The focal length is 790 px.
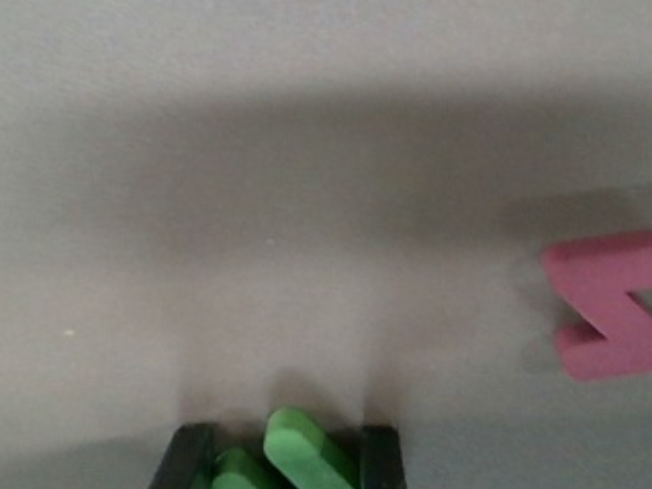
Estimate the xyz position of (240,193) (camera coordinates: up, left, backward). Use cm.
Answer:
(0.9, 1.5, -14.3)

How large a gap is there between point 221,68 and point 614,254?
7.6cm

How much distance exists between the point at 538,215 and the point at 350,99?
0.132ft

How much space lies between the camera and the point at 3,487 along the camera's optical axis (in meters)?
0.166

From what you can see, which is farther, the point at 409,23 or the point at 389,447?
the point at 389,447

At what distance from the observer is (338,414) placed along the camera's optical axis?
6.22 inches

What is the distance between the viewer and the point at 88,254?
5.86 inches

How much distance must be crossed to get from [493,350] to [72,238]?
0.082 meters

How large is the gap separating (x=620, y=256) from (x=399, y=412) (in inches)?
2.02

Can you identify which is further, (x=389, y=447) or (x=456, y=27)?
(x=389, y=447)

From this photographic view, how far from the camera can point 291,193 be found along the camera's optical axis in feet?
0.469

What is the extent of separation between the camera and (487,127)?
0.138m

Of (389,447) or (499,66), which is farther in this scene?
(389,447)

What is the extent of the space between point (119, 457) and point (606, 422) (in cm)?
9.6

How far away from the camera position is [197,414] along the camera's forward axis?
6.26 inches

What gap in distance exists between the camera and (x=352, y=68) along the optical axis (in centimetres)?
13.5

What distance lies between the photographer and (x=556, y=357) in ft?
0.500

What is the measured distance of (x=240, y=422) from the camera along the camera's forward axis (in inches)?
6.27

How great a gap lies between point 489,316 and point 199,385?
0.057m

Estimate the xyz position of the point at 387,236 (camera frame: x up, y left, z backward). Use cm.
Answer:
(0.2, -1.1, -14.5)

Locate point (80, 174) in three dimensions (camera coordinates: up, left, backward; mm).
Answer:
(13, 45, -144)
